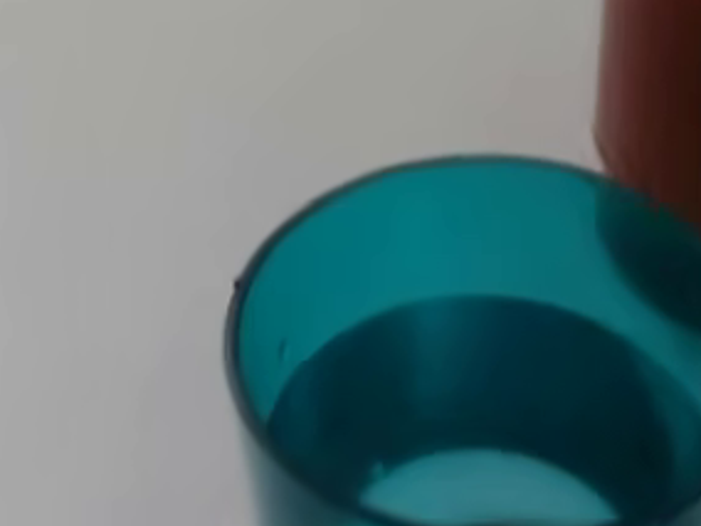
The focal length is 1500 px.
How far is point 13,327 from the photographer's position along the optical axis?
0.33 meters

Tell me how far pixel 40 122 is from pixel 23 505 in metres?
0.12

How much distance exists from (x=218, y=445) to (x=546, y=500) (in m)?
0.07

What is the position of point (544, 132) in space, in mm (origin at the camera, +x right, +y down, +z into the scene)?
(48, -33, 373)

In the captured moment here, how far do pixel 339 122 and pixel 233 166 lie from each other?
3.1 centimetres

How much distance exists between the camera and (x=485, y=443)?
0.28 meters

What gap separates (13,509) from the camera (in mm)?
297

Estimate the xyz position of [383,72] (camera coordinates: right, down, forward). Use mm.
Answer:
(9, -50, 394)

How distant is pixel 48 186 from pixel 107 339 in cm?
5.4

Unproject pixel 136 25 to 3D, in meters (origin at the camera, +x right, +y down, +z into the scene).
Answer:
(-0.059, -0.065, 0.410)

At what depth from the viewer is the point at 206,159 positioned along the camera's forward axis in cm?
37.0

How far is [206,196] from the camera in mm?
360

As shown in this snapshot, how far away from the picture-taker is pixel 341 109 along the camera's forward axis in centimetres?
38.2

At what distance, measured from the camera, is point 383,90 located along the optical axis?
1.274ft

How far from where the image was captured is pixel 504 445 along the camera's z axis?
274mm

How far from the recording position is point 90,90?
0.39 metres
